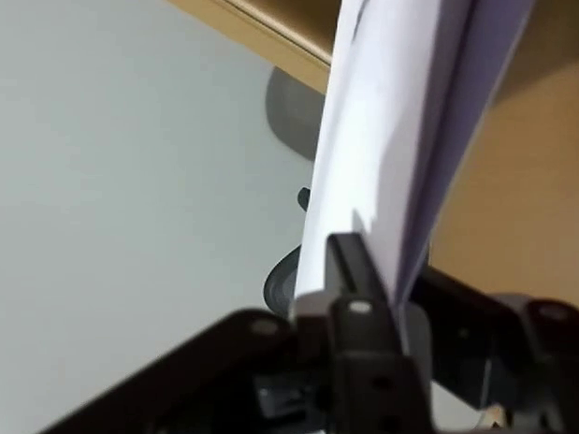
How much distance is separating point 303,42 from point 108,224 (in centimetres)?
132.7

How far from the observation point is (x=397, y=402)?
0.095 metres

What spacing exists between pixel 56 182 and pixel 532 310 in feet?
5.270

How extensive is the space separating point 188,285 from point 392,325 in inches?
66.76

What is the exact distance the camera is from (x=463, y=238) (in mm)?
428

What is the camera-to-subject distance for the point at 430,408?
3.73 inches

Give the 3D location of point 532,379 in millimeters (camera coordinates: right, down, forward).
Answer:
(36, 24, 104)

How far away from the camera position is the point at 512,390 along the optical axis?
0.099m

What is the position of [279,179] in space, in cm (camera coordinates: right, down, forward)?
(-2.9, -10.1, 182.9)

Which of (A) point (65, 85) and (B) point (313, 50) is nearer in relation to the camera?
(B) point (313, 50)

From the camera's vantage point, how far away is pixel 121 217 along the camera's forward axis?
168.3 cm

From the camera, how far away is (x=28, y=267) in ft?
5.328

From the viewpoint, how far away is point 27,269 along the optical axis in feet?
5.330

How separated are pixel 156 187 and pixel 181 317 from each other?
35.6cm

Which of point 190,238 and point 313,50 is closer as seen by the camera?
point 313,50

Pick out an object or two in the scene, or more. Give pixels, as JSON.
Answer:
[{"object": "thin white book", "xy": [385, 129]}]

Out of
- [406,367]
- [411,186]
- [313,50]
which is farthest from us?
[313,50]

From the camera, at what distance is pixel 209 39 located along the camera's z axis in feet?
5.540
